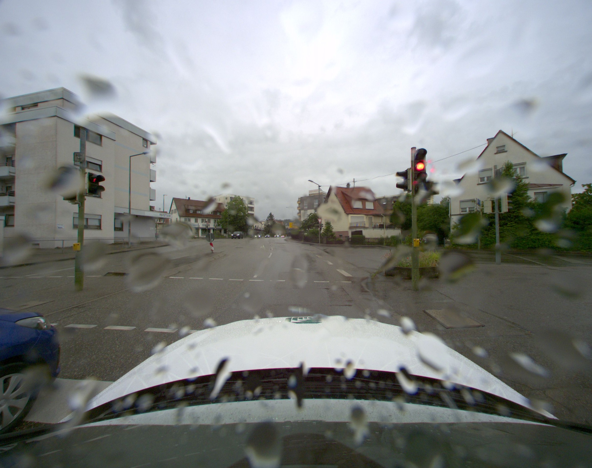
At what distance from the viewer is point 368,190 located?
3929 centimetres

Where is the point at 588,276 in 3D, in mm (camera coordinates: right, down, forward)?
(8200, 1222, 6289)

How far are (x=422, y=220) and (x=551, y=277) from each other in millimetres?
25985

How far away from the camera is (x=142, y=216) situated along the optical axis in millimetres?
30351

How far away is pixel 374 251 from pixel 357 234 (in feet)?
38.5

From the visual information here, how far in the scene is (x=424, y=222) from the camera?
28.9 meters

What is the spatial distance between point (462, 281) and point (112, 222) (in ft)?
104

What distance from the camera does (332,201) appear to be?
36.1 metres

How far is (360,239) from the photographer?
29.4 meters

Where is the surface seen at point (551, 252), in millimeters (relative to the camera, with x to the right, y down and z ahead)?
(18313, 1397, 16118)

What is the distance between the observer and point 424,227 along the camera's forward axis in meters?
29.8

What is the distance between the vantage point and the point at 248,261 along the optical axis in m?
11.5

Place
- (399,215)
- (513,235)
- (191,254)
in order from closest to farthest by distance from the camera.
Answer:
(191,254), (513,235), (399,215)

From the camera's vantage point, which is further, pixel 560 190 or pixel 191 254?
pixel 560 190

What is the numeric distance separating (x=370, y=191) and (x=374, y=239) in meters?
15.6

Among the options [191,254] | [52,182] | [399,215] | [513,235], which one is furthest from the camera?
[399,215]

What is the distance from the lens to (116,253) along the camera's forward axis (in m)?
16.2

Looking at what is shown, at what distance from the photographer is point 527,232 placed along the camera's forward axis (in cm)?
1750

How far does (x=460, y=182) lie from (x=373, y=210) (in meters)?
13.4

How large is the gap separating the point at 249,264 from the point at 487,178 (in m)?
24.5

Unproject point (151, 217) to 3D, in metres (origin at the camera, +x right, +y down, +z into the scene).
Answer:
(-21.28, -2.14, 31.61)

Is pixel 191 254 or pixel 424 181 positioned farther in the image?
pixel 191 254

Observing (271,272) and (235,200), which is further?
(235,200)
